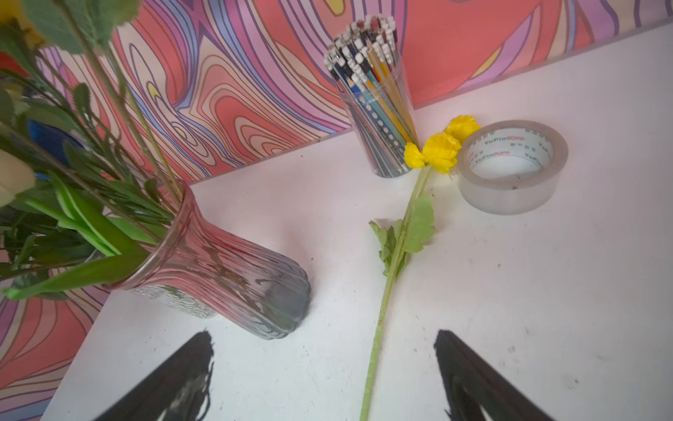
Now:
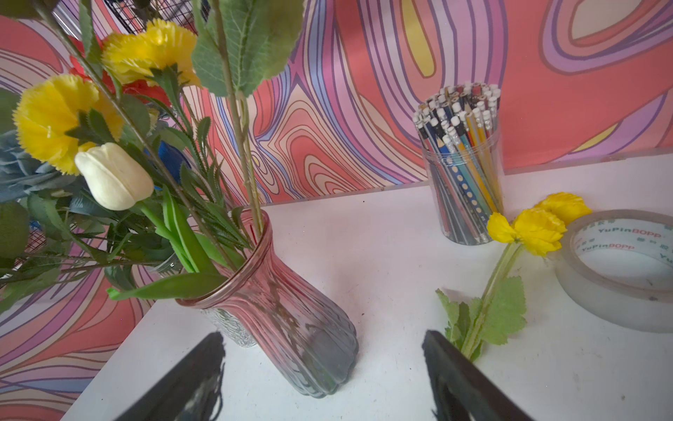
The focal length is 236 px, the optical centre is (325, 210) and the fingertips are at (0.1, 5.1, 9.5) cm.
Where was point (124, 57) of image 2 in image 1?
out of view
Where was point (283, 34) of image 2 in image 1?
out of view
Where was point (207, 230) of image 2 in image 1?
[121, 211]
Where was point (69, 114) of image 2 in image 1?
out of view
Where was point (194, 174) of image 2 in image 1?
[87, 153]
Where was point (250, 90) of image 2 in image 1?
[107, 42]
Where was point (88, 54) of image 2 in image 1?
out of view
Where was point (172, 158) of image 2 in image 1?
[52, 138]
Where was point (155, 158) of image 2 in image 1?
[26, 142]
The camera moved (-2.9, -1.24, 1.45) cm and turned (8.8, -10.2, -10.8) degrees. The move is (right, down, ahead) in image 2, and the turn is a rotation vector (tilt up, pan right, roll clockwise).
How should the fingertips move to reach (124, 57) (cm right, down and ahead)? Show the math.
Match in image 1: out of view, so can't triangulate
Depth ≈ 16.6 cm
Right of the camera ≈ -14.2 cm
Down from the camera ≈ -10.1 cm
From the fingertips = (right, down, depth) - fingertips = (-14.2, -10.1, 16.6) - (0.1, 5.1, 9.5) = (-14.3, -15.2, 7.1) cm
Is that point where the fingertips would close? no
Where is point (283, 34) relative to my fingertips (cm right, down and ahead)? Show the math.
Match in image 1: out of view, so can't triangulate
Depth ≈ 11.9 cm
Right of the camera ≈ -2.1 cm
Down from the camera ≈ -8.3 cm
From the fingertips = (right, down, depth) - fingertips = (-2.1, -8.3, 11.9) - (0.1, 5.1, 9.5) = (-2.2, -13.4, 2.4) cm
Is that point where the fingertips would close? no
